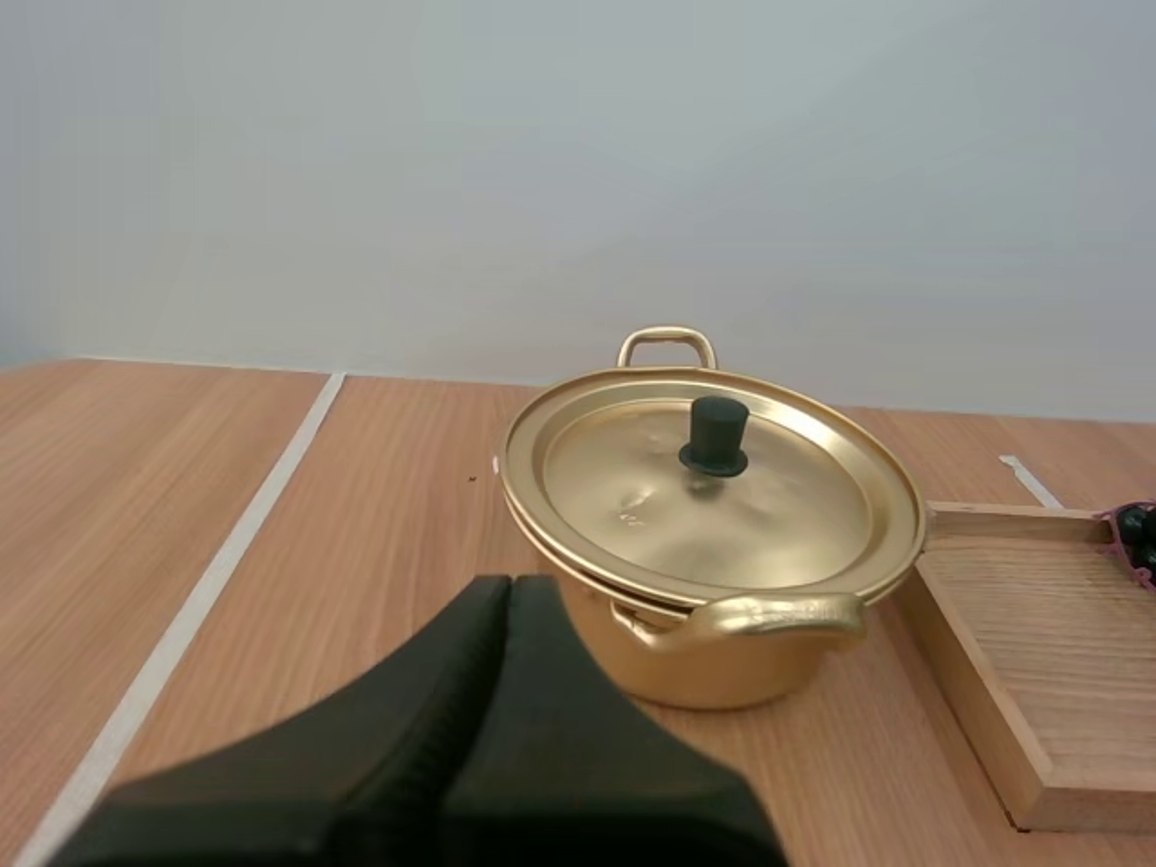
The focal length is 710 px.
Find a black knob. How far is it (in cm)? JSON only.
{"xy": [712, 452], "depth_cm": 27.5}
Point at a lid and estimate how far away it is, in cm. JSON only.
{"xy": [768, 495], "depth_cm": 26.9}
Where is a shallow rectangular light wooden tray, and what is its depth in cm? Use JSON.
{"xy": [1034, 627], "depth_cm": 31.2}
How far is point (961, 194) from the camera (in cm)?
42.9
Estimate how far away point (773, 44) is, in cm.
38.6
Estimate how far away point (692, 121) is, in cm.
40.7
